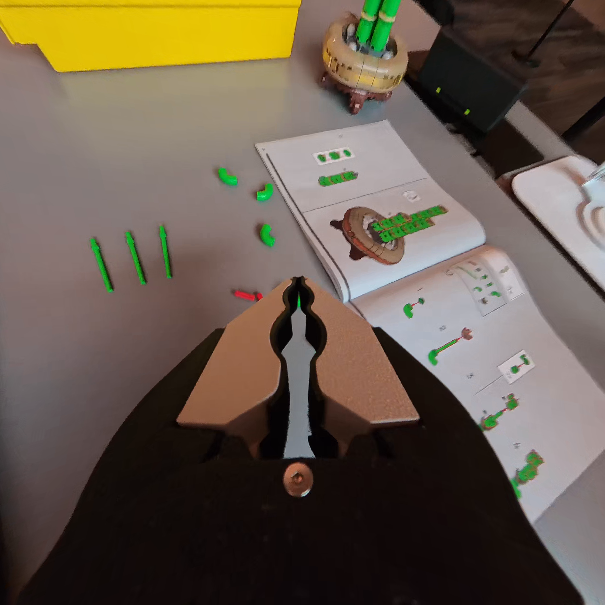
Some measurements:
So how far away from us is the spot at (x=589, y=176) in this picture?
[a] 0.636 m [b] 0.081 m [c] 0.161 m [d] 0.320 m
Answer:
[d] 0.320 m
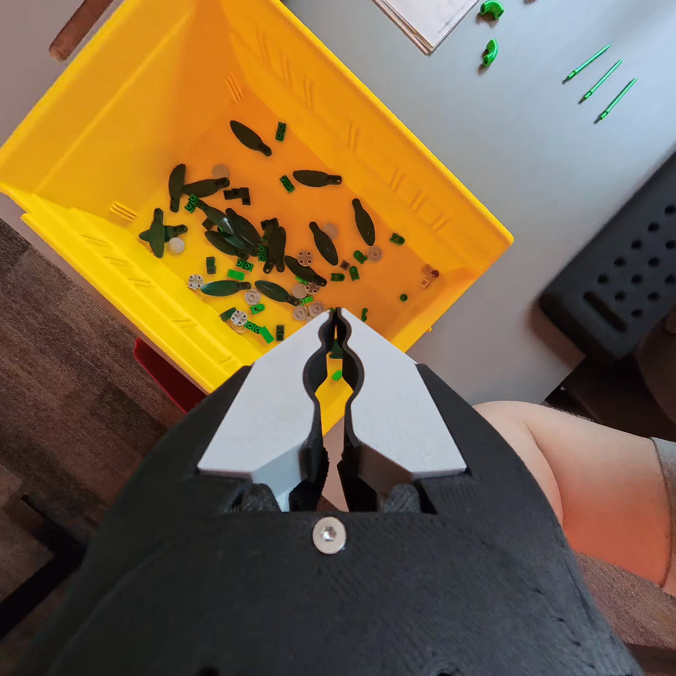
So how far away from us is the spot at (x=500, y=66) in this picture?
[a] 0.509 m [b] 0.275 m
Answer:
[b] 0.275 m
